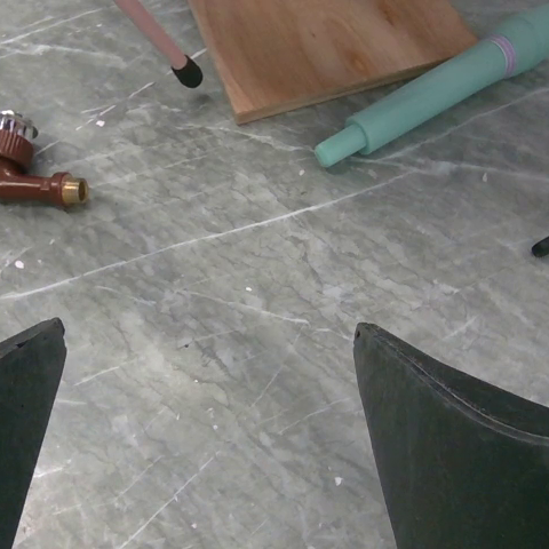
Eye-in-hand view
<question>find the forward offset of the wooden board at (302, 52) from the fingertips along the approach axis
Report lengths in centimeters. Digits only.</question>
<answer>34.4</answer>
<question>How much more forward travel do the fingers need to be level with the mint-green microphone at (531, 33) in centimeters? Digits only.</question>
<answer>31.2</answer>
<question>Which way to the mint-green microphone at (531, 33) from the tool tip, left or right?</question>
<answer>right</answer>
